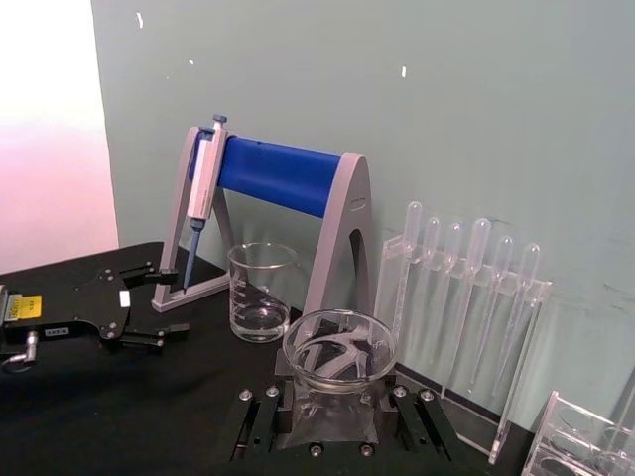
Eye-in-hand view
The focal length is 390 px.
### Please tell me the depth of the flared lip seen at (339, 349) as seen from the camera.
roughly 16.6 centimetres

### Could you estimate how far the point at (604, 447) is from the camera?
roughly 36.5 centimetres

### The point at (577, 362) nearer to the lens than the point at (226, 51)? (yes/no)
yes

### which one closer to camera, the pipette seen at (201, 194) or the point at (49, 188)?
the pipette seen at (201, 194)

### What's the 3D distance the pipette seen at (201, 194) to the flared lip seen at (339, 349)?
roughly 38.9 centimetres

